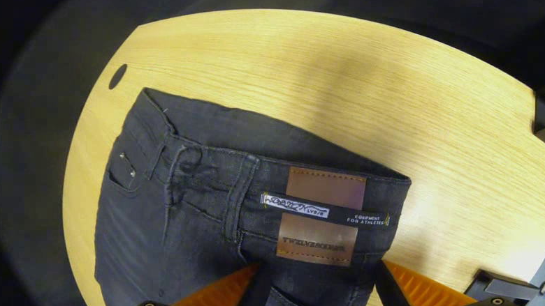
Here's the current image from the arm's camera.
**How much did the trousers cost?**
I can't tell from the photo, as no price is visible.

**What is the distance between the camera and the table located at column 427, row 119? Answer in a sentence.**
Along the camera's viewing axis, the table located at column 427, row 119 is 139 mm out.

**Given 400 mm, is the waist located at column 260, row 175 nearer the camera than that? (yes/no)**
yes

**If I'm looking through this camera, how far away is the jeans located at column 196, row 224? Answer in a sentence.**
The estimated depth of the jeans located at column 196, row 224 from the camera is 177 mm.

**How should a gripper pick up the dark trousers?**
Grasp a firm fold of the waistband and lift slowly so the fabric doesn't slip or snag.

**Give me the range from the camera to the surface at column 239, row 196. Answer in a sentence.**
The camera sees the surface at column 239, row 196 at a depth of 165 mm.

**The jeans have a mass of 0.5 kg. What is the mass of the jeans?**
The jeans have a mass of 0.5 kg.

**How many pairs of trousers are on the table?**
There is one pair of trousers on the table.

